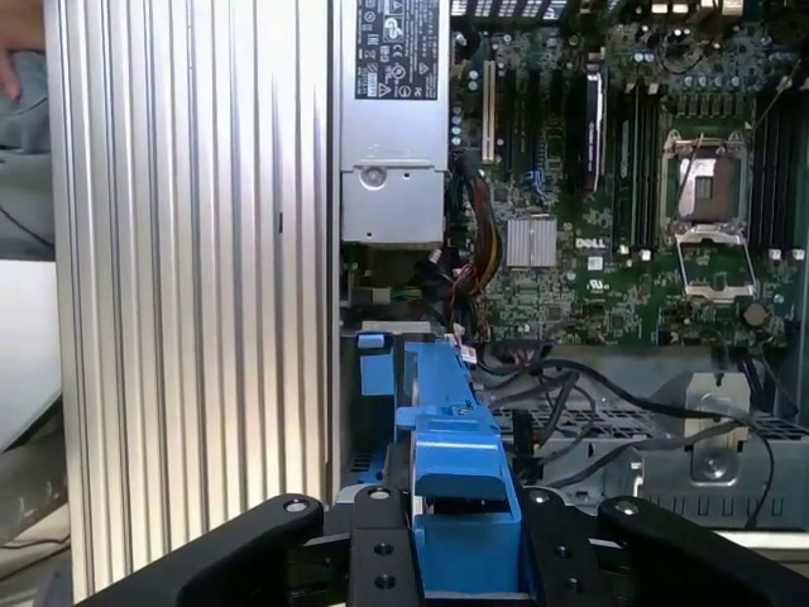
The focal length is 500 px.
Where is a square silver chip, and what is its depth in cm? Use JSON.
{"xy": [532, 234], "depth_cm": 45.8}
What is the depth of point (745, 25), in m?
0.444
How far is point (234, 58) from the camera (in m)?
0.476
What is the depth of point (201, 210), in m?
0.491
